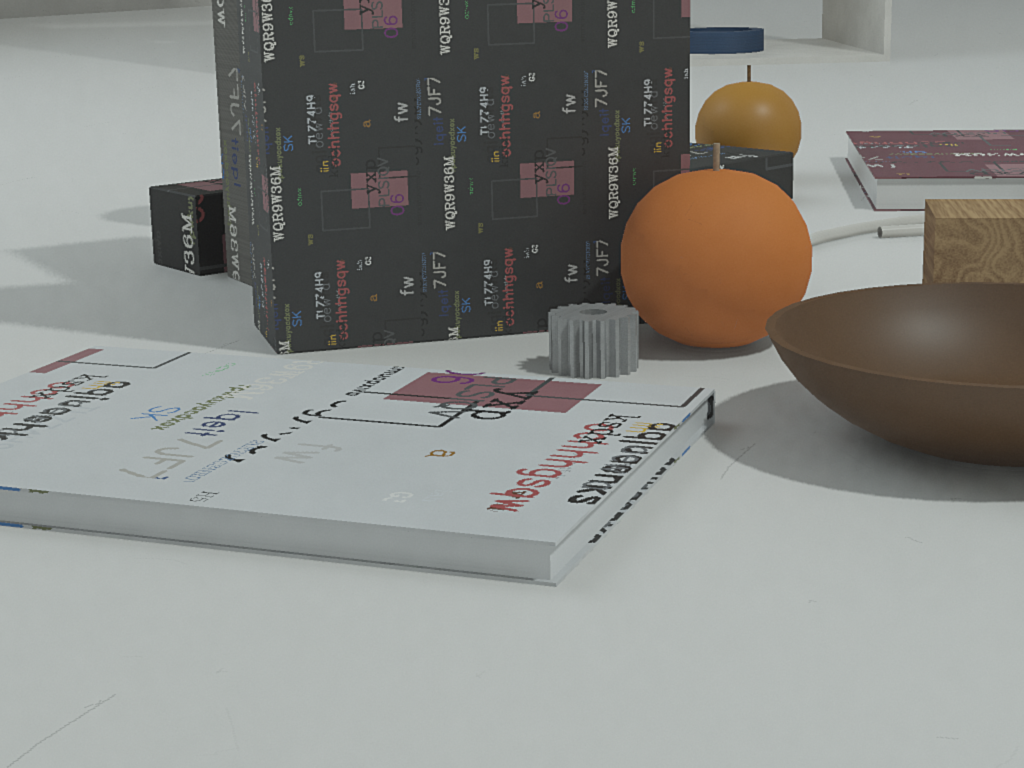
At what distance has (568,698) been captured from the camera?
390 millimetres

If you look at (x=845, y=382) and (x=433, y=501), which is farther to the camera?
(x=845, y=382)

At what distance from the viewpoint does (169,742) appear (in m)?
0.37

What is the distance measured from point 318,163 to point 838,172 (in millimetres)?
552

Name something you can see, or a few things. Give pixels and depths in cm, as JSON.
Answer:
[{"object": "book", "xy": [338, 458], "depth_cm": 52.6}]

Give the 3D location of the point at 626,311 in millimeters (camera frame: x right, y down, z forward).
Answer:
(41, -26, 668)

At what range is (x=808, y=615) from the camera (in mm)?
433

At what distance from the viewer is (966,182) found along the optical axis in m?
1.00

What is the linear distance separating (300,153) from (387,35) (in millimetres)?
55

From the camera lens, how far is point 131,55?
2341mm

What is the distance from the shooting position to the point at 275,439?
547mm

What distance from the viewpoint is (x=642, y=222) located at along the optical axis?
2.237 feet

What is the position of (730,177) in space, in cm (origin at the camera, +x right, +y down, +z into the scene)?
(8.1, -7.6, 68.1)

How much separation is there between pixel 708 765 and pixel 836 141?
1014 millimetres

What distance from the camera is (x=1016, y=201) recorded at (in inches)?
28.73

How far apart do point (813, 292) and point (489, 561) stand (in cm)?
37.4

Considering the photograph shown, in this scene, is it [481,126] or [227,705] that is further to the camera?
[481,126]

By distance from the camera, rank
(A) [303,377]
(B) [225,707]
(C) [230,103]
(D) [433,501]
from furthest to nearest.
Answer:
(C) [230,103], (A) [303,377], (D) [433,501], (B) [225,707]
